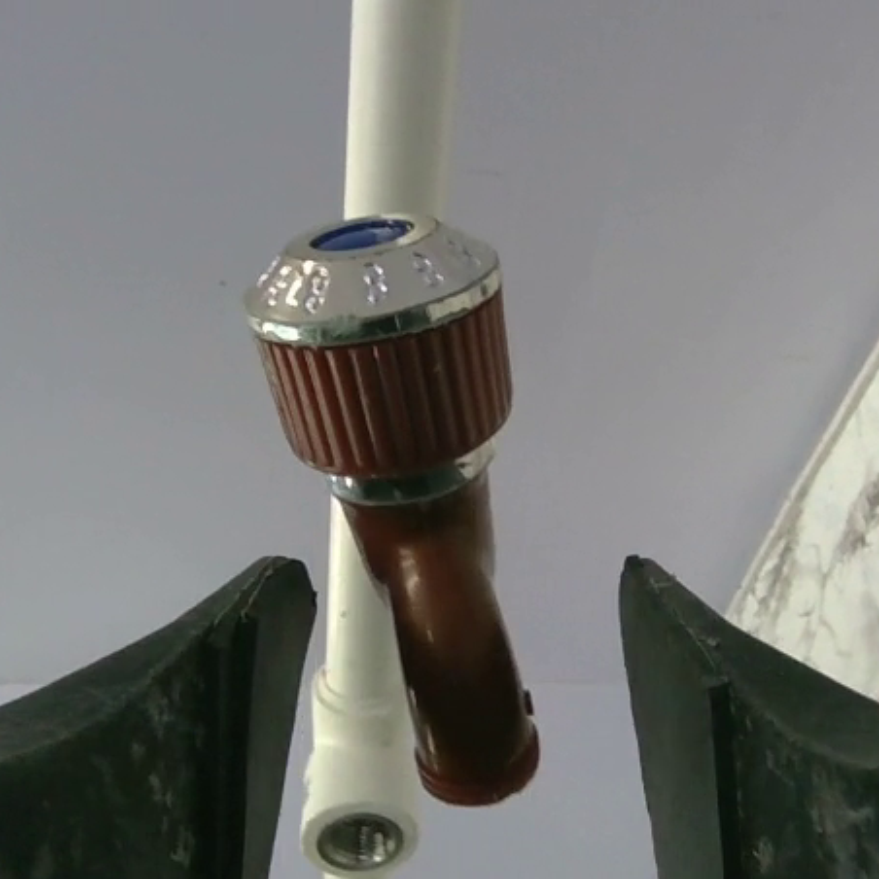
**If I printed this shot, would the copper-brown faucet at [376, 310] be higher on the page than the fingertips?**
Yep

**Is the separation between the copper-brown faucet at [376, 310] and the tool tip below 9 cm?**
Yep

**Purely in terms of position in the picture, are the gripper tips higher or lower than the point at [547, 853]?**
Higher

